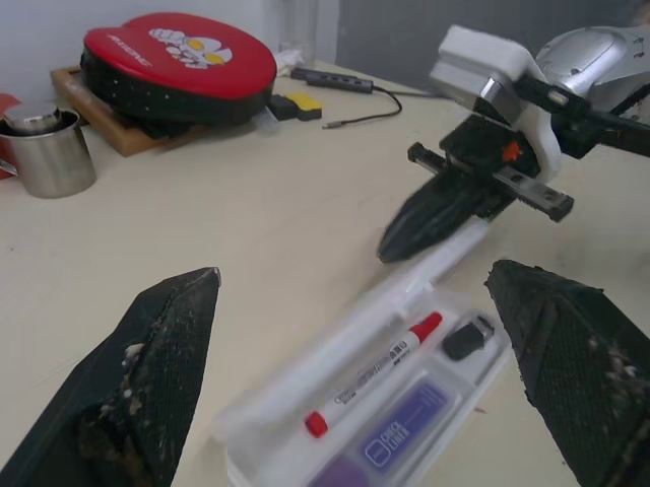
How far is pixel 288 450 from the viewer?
0.226 m

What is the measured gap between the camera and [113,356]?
0.063 m

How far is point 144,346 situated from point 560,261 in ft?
1.264

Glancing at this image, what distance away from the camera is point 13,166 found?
0.417 m

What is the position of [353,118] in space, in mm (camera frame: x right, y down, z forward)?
(45, -196, 616)

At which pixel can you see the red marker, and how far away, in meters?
(376, 376), 0.258 meters

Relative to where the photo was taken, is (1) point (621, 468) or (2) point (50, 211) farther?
(2) point (50, 211)

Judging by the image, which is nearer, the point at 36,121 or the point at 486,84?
the point at 486,84

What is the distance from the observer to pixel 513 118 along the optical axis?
0.701 ft

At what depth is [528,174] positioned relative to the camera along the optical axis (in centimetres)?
24.5

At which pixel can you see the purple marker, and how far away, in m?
(391, 436), 0.224 m

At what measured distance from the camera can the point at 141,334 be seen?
0.067m

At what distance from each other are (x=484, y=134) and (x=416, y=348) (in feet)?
0.484

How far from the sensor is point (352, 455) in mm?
217

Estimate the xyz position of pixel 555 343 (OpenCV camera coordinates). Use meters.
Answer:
(0.044, 0.019, 0.076)

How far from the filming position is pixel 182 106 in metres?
0.461

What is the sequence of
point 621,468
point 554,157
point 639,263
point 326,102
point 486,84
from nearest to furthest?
point 621,468
point 486,84
point 554,157
point 639,263
point 326,102

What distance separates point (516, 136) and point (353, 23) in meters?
0.770

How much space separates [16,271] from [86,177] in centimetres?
13.3
